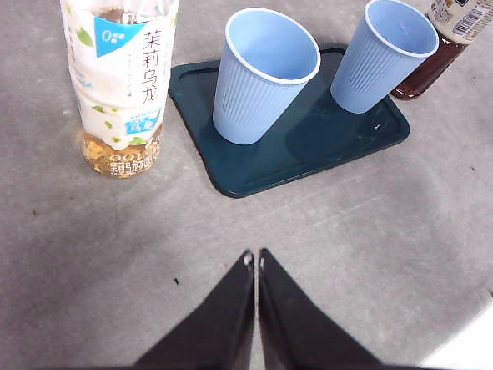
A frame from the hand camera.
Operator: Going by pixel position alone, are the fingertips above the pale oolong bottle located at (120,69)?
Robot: no
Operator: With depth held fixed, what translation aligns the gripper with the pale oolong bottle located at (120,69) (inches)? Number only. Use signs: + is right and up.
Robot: [-3.1, 1.9]
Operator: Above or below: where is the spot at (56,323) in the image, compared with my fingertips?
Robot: below
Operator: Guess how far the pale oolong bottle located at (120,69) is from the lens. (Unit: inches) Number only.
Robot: 8.6
